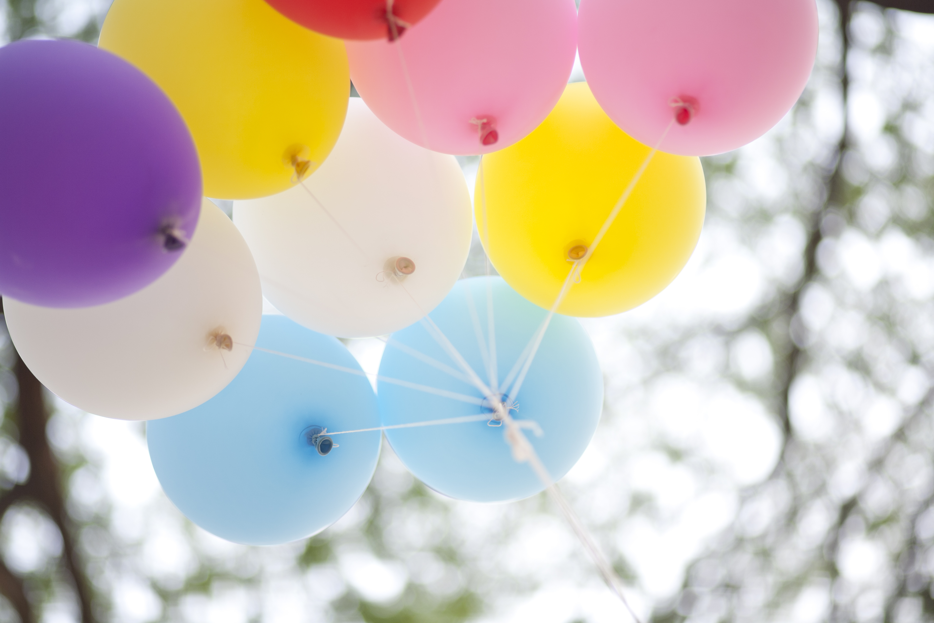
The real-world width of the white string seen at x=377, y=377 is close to 0.3 centimetres.
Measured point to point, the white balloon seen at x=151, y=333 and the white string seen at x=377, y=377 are 28.2 centimetres apart.
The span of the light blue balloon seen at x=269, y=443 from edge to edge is 25.6 centimetres.
